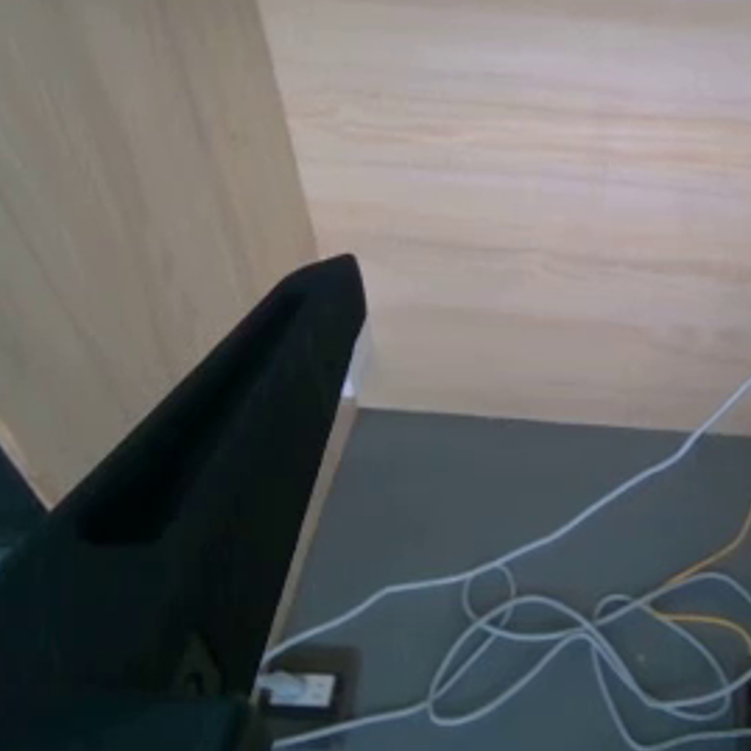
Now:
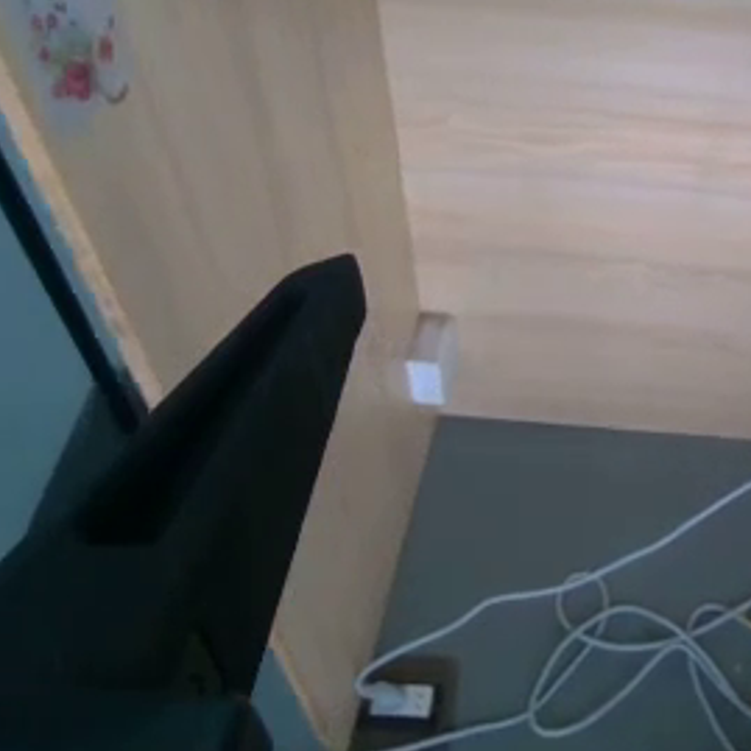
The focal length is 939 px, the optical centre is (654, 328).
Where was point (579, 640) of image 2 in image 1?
[482, 630]
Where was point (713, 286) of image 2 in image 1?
[615, 275]
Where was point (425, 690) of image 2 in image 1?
[326, 680]
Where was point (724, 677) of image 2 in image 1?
[625, 665]
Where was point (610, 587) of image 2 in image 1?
[516, 577]
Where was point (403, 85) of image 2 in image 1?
[288, 75]
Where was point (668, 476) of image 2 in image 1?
[583, 466]
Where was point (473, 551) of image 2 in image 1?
[382, 541]
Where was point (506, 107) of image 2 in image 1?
[392, 97]
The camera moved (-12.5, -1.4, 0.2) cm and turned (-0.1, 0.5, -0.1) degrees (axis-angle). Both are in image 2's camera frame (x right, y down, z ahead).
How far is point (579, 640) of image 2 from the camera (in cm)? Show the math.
Match in image 1: (482, 630)
Lens distortion: small
Corrected for the turn = (482, 630) rotated by (0.1, -0.5, 0.1) degrees = (473, 628)
Parallax in x = 473 - 579 = -106 px
Pixels from centre = 473 - 654 = -181 px
Depth = (focal length * move right - pixels from centre * move ahead) / parallax = (939 * (-12.5) - (-181) * 0.2) / (-106) = (-11737.5 - (-36.2)) / (-106) = -11701.3 / (-106) = 110.4 cm
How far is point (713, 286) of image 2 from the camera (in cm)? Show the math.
Match in image 1: (615, 275)
Lens distortion: small
Corrected for the turn = (615, 275) rotated by (0.1, -0.5, 0.1) degrees = (607, 273)
Parallax in x = 607 - 713 = -106 px
Pixels from centre = 607 - 654 = -47 px
Depth = (focal length * move right - pixels from centre * move ahead) / parallax = (939 * (-12.5) - (-47) * 0.2) / (-106) = (-11737.5 - (-9.4)) / (-106) = -11728.1 / (-106) = 110.6 cm
